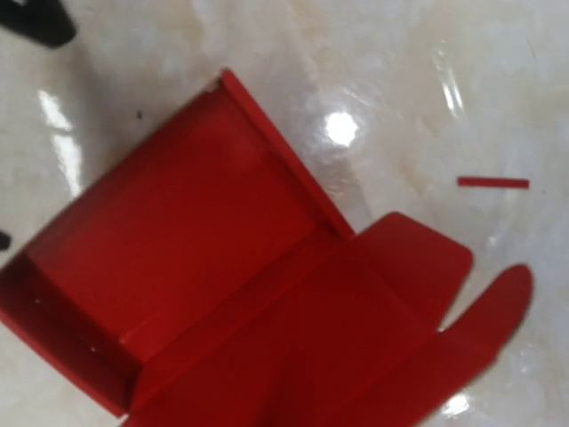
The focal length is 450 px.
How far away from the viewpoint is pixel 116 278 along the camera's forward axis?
19.3 centimetres

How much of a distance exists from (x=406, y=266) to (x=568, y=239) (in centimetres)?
11.9

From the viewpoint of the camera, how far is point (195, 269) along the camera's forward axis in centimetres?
19.7

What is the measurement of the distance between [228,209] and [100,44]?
103 millimetres

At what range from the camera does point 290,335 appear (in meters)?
0.146

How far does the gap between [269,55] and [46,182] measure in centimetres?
12.1

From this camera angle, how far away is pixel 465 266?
0.388ft

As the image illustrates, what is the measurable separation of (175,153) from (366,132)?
84 millimetres

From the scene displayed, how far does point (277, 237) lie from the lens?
0.650ft

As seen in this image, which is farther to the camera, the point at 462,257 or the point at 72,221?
the point at 72,221

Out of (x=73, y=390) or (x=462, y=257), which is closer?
(x=462, y=257)

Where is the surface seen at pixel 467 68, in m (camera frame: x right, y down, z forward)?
(0.088, -0.068, 0.198)

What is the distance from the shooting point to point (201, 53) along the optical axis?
20.1 cm

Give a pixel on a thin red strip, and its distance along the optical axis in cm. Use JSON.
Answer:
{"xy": [493, 182], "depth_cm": 19.7}

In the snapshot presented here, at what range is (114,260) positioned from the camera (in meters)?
0.191

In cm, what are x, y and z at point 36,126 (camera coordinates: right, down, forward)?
(-11.9, -4.2, 20.3)

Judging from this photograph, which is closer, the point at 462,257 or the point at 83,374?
the point at 462,257

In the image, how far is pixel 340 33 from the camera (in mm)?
199
